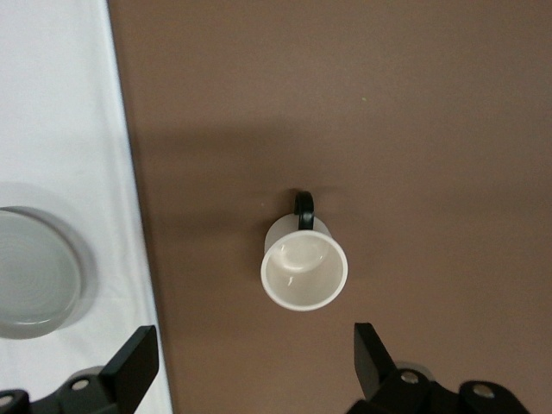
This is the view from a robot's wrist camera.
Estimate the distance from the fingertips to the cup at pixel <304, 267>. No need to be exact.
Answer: 293 mm
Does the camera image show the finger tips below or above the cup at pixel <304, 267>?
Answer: below
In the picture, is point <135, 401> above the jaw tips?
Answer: no
